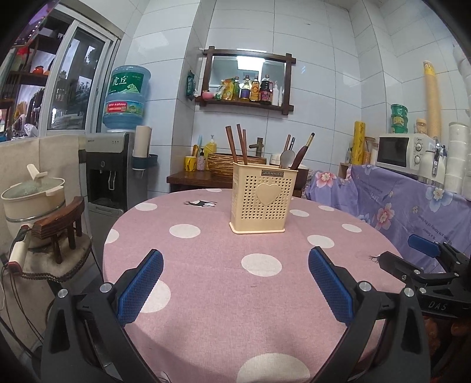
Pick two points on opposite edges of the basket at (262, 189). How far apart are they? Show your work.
True size: about 15.9 cm
Edges: (261, 233), (265, 164)
Size in pixels = sqrt((265 - 261)^2 + (233 - 164)^2) = 69 px
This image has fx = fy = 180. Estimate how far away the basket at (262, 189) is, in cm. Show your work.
Depth = focal length * true size / size in pixels = 180 * 15.9 / 69 = 41.5 cm
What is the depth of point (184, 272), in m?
0.253
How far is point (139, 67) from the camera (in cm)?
71.2
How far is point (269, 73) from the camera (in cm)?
122.6
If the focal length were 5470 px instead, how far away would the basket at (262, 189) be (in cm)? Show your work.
Depth = focal length * true size / size in pixels = 5470 * 15.9 / 69 = 1260.5 cm
